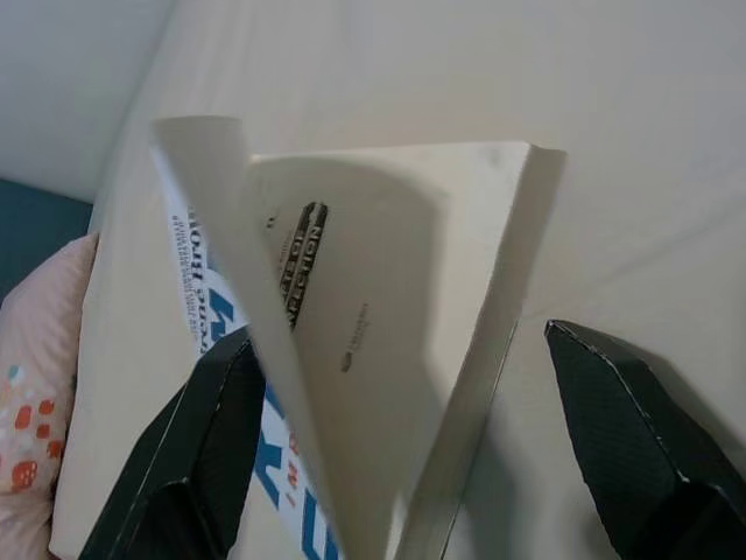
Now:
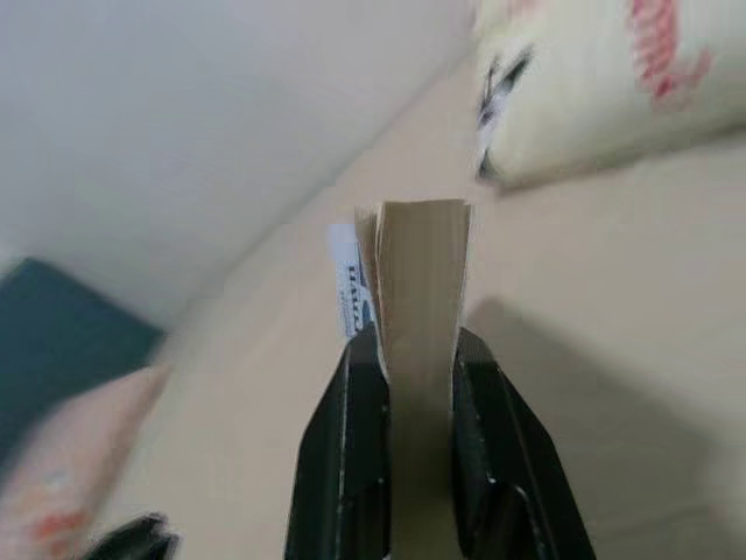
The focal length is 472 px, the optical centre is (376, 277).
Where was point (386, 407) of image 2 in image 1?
on the gripper
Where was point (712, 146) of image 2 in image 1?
out of view
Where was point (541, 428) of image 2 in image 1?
on the gripper
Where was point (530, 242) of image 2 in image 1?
out of view
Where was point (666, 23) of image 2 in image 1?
out of view
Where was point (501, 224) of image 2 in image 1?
out of view
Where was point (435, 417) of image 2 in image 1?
moved
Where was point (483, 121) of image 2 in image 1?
out of view
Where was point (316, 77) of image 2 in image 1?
out of view
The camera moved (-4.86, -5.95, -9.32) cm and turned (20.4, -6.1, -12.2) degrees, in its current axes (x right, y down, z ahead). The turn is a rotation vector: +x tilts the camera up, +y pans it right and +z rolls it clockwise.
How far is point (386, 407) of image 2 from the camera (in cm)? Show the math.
Match in image 1: it moves with the camera, so can't triangulate
Depth ≈ 7.0 cm
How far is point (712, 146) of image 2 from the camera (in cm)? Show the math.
Match in image 1: out of view, so can't triangulate
Depth ≈ 26.1 cm
